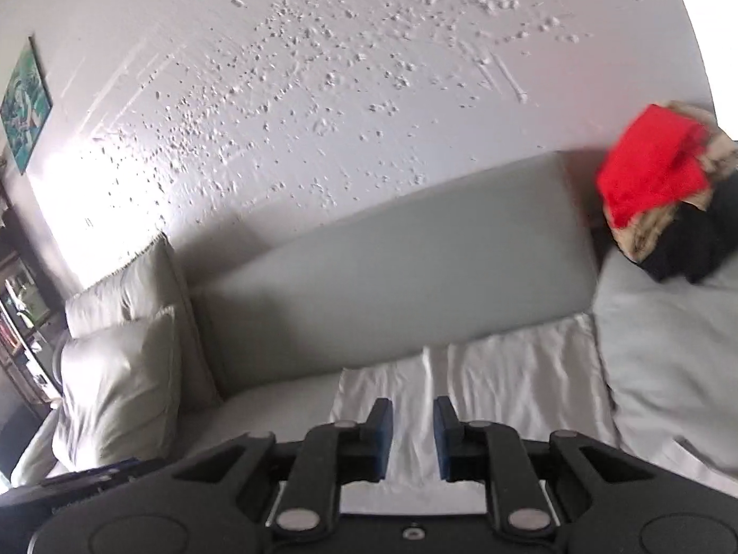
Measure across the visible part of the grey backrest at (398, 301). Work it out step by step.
Physical size ≈ 27.5 cm
Edges: (374, 209), (412, 352)
Size in the image = √((412 - 374)² + (352 - 209)²) = 148 px
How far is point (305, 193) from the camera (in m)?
0.813
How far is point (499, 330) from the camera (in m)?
0.656
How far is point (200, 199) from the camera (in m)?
0.873
